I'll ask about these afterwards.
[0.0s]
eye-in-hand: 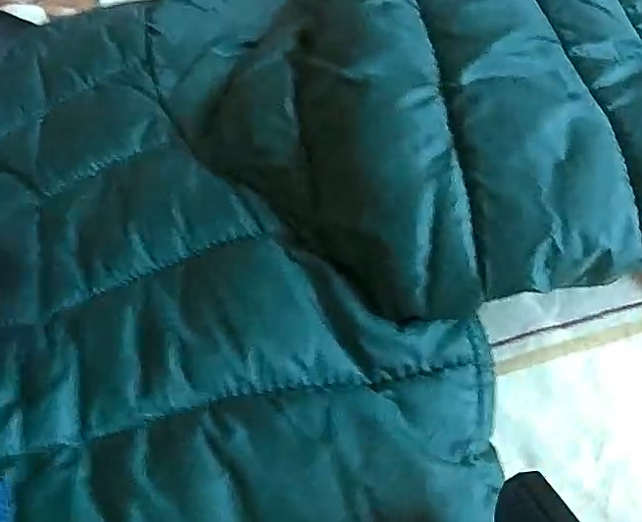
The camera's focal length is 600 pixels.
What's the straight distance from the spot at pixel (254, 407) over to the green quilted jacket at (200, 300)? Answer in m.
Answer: 0.037 m
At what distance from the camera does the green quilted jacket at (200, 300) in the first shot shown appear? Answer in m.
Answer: Its depth is about 0.167 m.
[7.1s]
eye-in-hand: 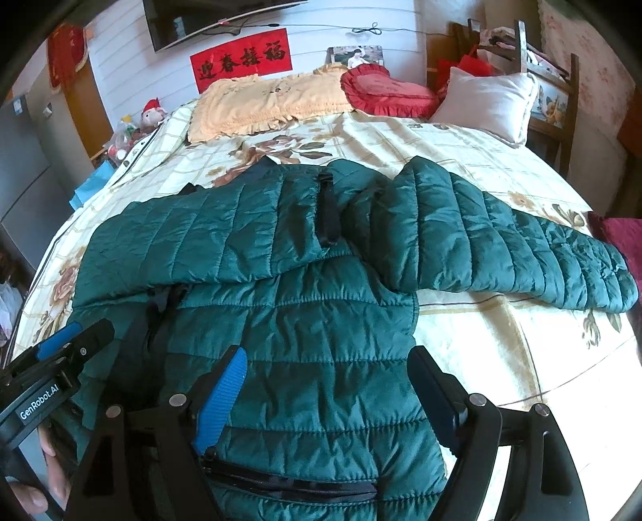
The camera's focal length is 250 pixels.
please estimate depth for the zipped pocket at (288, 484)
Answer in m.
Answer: That's 0.109 m.
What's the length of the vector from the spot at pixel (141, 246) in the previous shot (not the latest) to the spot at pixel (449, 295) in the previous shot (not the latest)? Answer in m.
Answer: Best guess: 0.097 m.
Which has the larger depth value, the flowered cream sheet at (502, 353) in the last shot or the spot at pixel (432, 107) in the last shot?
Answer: The spot at pixel (432, 107) in the last shot is more distant.
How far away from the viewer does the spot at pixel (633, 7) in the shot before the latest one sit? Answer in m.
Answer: Estimated at 0.206 m.
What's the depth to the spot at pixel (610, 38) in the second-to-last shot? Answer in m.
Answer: 0.176 m from the camera.
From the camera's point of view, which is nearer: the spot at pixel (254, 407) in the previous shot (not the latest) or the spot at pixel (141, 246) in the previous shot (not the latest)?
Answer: The spot at pixel (254, 407) in the previous shot (not the latest) is closer to the camera.
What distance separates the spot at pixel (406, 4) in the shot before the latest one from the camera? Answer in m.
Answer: 0.177 m, roughly.
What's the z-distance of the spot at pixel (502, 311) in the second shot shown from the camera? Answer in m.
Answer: About 0.178 m.
